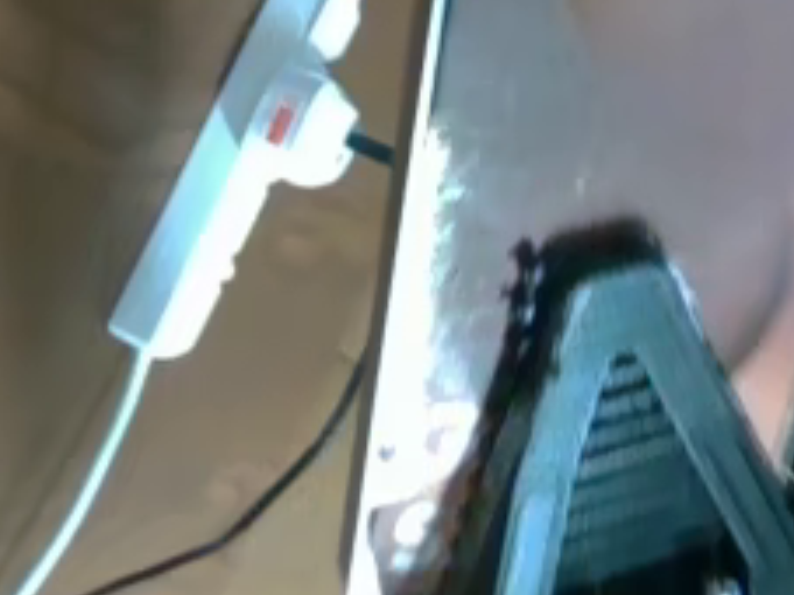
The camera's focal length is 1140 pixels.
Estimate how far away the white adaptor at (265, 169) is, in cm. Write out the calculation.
Real size: about 5.4 cm
Endpoints: (200, 137), (304, 188)
Apparent size = sqrt((304 - 200)^2 + (188 - 137)^2) = 116 px
Distance = focal length * real size / apparent size = 1140 * 5.4 / 116 = 53.1 cm
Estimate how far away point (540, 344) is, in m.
0.162
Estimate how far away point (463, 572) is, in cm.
17.5
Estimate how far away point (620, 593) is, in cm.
17.8
